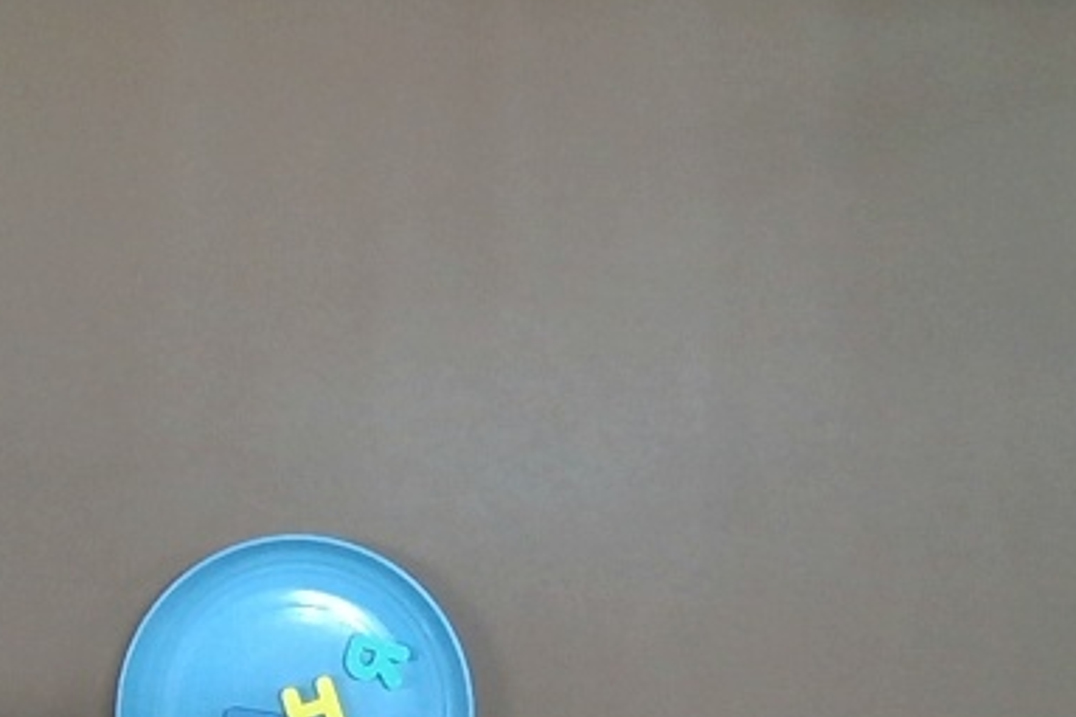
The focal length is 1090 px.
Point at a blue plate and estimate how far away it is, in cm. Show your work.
Position in the image: (293, 698)
Edge pixels: (116, 715), (473, 715)
Size in the image = 473 − 116 = 357 px
Real size ≈ 19.8 cm
Distance = focal length × real size ÷ size in the image = 1090 × 19.8 ÷ 357 = 60.5 cm
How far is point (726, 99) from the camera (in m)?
0.66
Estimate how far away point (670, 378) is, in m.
0.64
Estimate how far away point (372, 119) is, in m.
0.65
